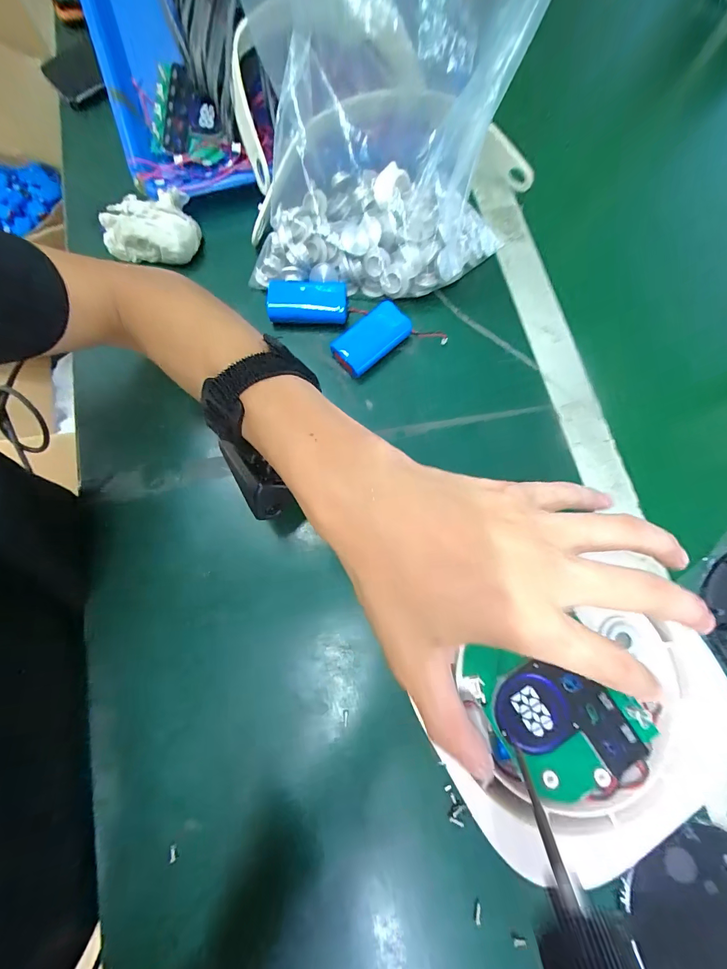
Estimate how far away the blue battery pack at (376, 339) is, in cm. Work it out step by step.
Endpoints: (341, 364), (403, 313)
True size ≈ 7.0 cm
Size in the image = √((403 − 341)² + (364 − 313)²) = 80 px
Focal length ≈ 370 px
Depth = focal length × true size ÷ size in the image = 370 × 7.0 ÷ 80 = 32.4 cm
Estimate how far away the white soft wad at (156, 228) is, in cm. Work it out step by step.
Endpoints: (101, 227), (200, 228)
True size ≈ 8.9 cm
Size in the image = √((200 − 101)² + (228 − 227)²) = 99 px
Depth = focal length × true size ÷ size in the image = 370 × 8.9 ÷ 99 = 33.3 cm
